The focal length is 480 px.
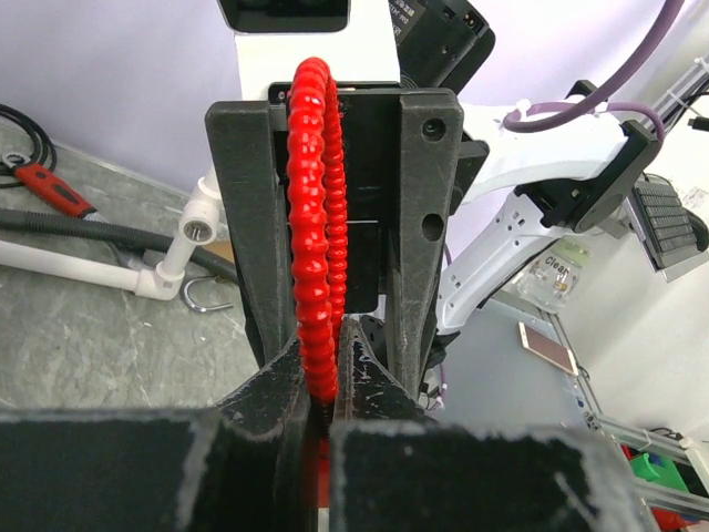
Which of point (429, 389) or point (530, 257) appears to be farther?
point (429, 389)

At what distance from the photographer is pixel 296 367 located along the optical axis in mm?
100

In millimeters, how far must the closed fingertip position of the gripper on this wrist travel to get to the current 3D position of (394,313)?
24

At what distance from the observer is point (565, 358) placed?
1.020m

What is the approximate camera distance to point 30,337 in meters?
0.488

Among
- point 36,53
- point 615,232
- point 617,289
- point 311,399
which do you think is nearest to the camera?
point 311,399

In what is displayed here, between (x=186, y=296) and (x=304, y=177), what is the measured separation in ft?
1.877

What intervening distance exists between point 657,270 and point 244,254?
0.754 m

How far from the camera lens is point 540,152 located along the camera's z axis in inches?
15.08

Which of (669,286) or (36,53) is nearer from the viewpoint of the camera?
(36,53)

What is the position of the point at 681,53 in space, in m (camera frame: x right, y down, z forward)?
(0.520, -0.337, 0.752)

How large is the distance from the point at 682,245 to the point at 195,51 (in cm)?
88.8

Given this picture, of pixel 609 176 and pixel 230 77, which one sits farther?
pixel 230 77

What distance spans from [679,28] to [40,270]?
95.5cm

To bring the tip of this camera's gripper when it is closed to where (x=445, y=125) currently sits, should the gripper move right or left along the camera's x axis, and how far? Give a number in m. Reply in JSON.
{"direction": "right", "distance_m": 0.036}

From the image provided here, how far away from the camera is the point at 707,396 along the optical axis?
5.931 feet

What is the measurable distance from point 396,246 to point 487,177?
0.221 metres

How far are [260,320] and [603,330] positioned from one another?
158.6cm

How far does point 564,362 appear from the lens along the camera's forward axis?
100.3 cm

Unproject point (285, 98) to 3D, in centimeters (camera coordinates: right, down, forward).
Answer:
(-2.5, -6.0, 17.1)

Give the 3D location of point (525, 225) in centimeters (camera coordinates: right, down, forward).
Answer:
(18.4, -4.3, 51.3)

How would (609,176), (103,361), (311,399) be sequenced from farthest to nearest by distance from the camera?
1. (103,361)
2. (609,176)
3. (311,399)

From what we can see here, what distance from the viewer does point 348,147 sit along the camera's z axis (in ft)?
0.564

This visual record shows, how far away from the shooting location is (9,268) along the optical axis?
528 millimetres

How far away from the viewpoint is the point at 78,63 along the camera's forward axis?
2.182 feet

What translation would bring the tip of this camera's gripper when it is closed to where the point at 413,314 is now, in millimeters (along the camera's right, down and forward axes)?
(26, -2, 12)

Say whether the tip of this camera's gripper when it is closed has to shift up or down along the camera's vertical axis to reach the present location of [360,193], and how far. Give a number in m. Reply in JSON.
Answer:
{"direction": "up", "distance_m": 0.046}
